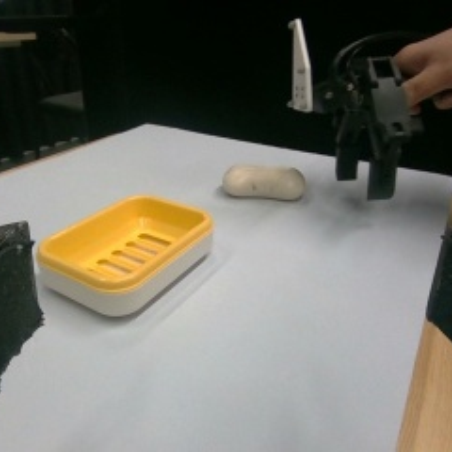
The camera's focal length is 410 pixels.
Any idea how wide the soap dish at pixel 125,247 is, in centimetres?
roughly 13.5 cm
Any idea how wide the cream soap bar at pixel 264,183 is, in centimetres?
roughly 3.6 cm
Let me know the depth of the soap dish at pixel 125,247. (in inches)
It's roughly 14.0 in from the lens.
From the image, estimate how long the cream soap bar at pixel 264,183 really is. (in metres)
My estimate is 0.093 m.
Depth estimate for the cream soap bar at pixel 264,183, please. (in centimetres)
I'd estimate 45.9 cm.
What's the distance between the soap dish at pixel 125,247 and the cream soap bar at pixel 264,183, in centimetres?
It's about 18.6 cm.
